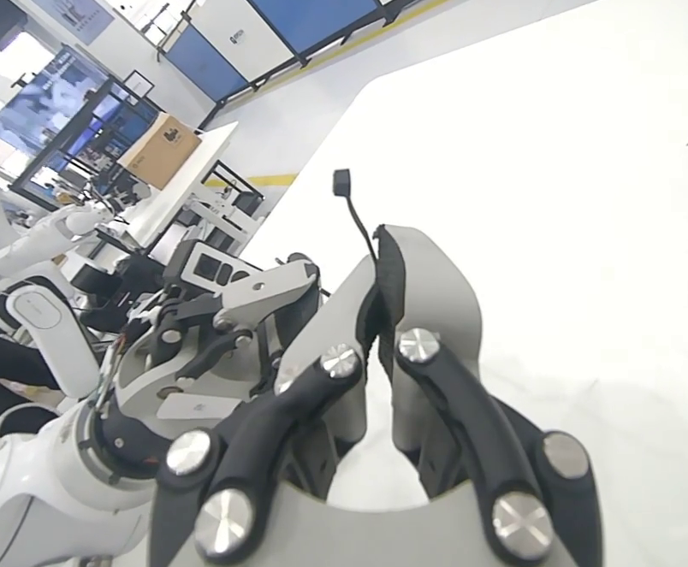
**How far back from the lens is the spot at pixel (x=592, y=231)?**
0.25 meters

**How far is the spot at pixel (x=50, y=227) from the spot at pixel (x=592, y=231)?**
1.45 meters

**Identify whichever of the spot at pixel (x=630, y=263) and the spot at pixel (x=50, y=65) lies farther from the camera.**
The spot at pixel (x=50, y=65)

**Could you estimate how far the spot at pixel (x=261, y=30) is from the camera?**
3.49 meters

**The spot at pixel (x=651, y=286) — depth?**
0.20 meters

**Give me the range from the camera to the spot at pixel (x=50, y=227).**
1.27 meters

**Depth estimate for the spot at pixel (x=314, y=85), please.**
3.12 meters

